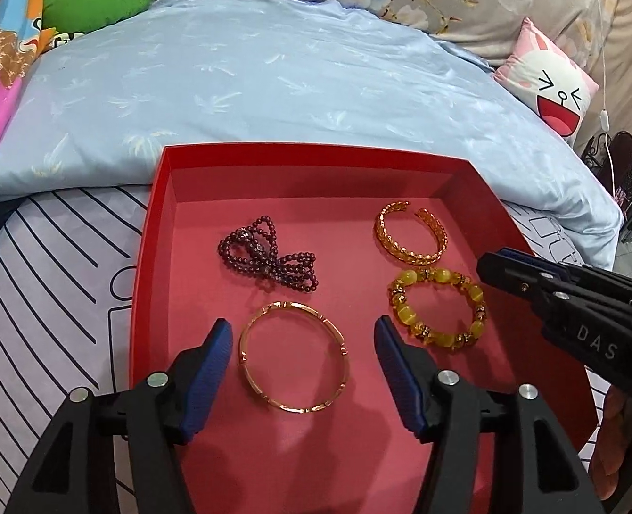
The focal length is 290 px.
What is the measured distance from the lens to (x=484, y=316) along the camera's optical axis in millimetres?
181

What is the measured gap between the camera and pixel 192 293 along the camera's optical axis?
15.4 cm

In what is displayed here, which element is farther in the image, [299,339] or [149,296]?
[299,339]

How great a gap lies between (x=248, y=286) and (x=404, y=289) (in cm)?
9.7

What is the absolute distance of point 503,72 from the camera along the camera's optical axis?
0.68 meters

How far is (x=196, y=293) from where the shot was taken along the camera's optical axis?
15.4 cm

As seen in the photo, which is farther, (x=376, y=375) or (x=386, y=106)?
(x=386, y=106)

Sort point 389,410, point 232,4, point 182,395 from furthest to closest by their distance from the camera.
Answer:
point 232,4 > point 389,410 > point 182,395

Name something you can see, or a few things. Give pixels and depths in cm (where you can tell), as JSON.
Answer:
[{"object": "light blue pillow", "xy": [278, 76], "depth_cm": 26.5}, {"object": "pink cartoon pillow", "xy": [551, 80]}, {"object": "dark purple bead bracelet", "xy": [267, 255]}, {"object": "yellow bead bracelet", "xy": [437, 310]}, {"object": "red box", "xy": [159, 221], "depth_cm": 13.9}, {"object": "rose-gold bangle", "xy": [294, 356]}]

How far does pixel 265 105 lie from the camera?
22.4 cm

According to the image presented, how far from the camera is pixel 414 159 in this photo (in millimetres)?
206

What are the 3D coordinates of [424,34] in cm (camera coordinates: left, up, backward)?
(-37.1, 72.4, -70.0)

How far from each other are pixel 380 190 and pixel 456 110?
24.7 centimetres

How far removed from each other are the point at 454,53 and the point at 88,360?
1133 millimetres

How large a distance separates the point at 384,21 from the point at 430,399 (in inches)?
37.78

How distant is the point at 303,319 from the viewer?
0.528 ft

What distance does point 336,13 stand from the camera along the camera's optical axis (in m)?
0.59

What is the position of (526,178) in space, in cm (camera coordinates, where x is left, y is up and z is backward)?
(-26.3, 9.3, -28.1)
